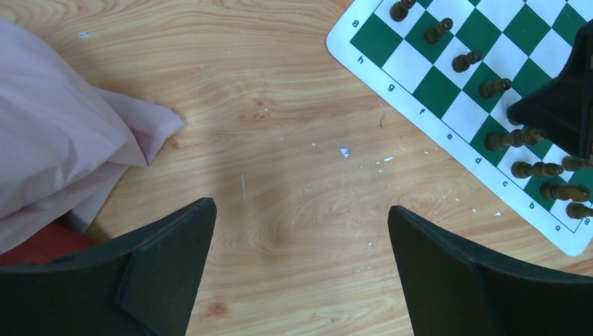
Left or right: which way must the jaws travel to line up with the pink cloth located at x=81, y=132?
Left
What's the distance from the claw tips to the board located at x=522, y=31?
Approximately 31.1 centimeters
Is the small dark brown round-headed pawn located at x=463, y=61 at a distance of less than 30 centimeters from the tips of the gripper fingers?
Yes
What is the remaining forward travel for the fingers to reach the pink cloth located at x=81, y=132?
Approximately 3.5 centimeters
